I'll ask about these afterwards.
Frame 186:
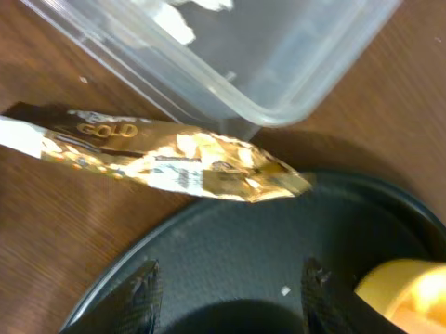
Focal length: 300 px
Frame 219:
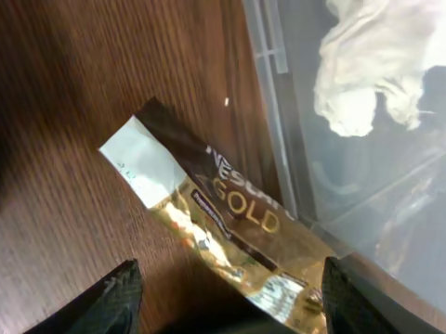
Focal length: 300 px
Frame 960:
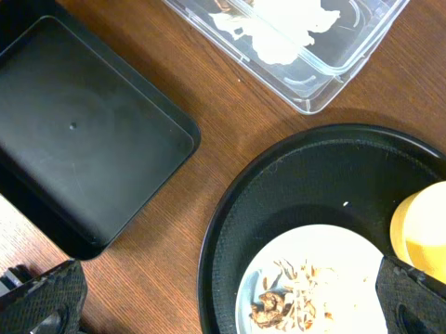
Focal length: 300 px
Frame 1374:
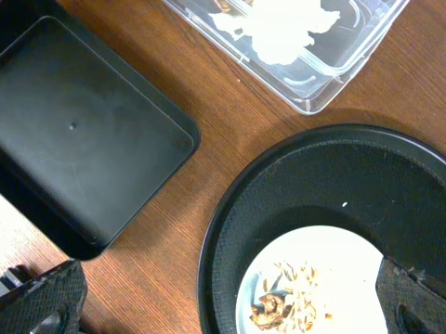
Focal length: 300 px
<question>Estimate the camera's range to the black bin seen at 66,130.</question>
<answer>35.6 cm from the camera.</answer>
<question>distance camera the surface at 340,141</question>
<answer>Depth: 36.2 cm.</answer>
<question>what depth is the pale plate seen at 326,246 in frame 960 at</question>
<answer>34.1 cm from the camera.</answer>
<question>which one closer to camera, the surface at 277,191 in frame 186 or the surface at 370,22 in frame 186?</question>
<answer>The surface at 370,22 in frame 186 is nearer the lens.</answer>
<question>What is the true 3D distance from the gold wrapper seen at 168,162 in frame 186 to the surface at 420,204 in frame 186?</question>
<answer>roughly 20.6 cm</answer>
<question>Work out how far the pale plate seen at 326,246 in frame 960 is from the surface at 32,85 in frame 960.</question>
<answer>Roughly 39.2 cm in a straight line.</answer>
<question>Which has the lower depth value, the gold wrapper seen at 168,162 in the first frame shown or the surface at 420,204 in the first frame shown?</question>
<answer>That's the gold wrapper seen at 168,162 in the first frame shown.</answer>
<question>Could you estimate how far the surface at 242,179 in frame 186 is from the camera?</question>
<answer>Approximately 16.9 cm.</answer>
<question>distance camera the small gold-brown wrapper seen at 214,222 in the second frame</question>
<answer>The small gold-brown wrapper seen at 214,222 in the second frame sits about 10.6 cm away.</answer>
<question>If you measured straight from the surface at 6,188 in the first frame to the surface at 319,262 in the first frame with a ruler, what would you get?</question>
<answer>It comes to 21.9 cm.</answer>
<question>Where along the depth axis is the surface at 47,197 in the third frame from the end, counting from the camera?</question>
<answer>I'd estimate 10.8 cm.</answer>
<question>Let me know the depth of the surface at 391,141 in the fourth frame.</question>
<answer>Somewhere near 35.9 cm.</answer>
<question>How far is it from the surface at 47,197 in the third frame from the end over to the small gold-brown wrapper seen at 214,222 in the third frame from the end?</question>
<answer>I get 6.0 cm.</answer>
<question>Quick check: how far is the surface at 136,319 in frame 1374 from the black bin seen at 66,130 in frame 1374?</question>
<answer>Just about 23.0 cm.</answer>
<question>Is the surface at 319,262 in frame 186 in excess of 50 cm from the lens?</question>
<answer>no</answer>
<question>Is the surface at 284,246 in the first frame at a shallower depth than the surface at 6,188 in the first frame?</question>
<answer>no</answer>
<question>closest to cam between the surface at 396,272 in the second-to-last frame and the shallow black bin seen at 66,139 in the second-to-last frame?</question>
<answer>The surface at 396,272 in the second-to-last frame is the nearer one.</answer>
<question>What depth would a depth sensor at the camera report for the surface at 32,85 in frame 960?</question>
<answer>Depth: 36.2 cm.</answer>
